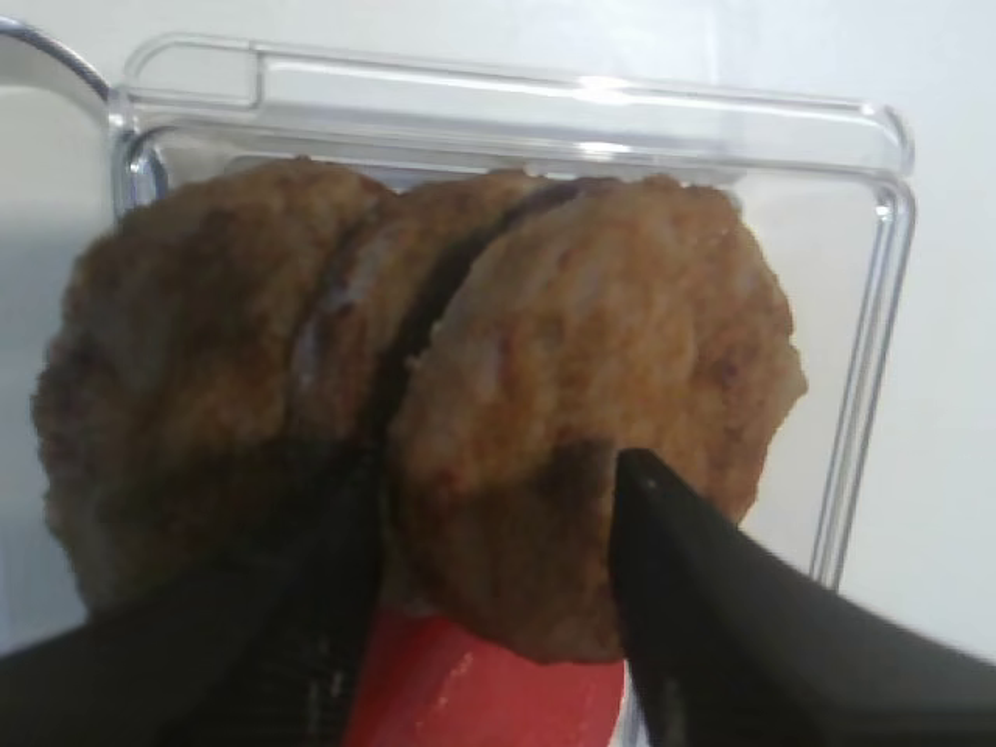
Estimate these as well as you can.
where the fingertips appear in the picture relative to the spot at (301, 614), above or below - above
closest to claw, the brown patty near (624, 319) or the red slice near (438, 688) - the brown patty
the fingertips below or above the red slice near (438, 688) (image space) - above
